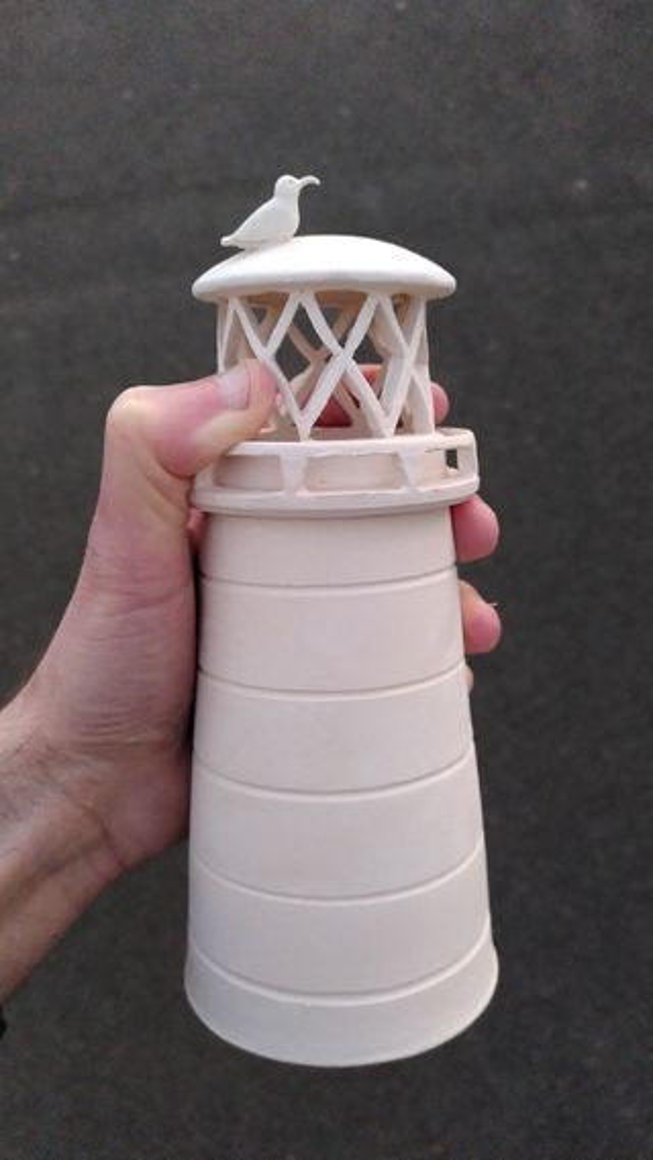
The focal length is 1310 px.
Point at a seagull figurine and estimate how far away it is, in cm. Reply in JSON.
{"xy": [272, 217], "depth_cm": 35.1}
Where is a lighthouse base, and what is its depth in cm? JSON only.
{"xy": [341, 1014], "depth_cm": 34.7}
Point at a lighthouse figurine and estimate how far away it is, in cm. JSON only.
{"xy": [333, 673], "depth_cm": 34.3}
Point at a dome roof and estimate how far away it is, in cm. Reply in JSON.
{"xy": [325, 270], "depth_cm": 33.1}
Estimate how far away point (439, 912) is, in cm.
35.5
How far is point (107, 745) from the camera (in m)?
0.417
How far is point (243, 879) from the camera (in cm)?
35.4
